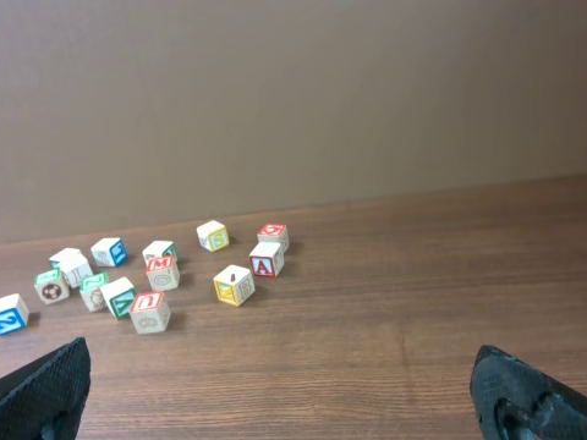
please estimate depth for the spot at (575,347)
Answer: Around 31.7 cm.
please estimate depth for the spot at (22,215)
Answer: Around 65.3 cm.
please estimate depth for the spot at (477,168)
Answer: Around 60.1 cm.
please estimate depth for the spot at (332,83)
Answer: Around 55.3 cm.
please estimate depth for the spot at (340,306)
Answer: Around 40.1 cm.
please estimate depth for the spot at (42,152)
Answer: Around 60.3 cm.
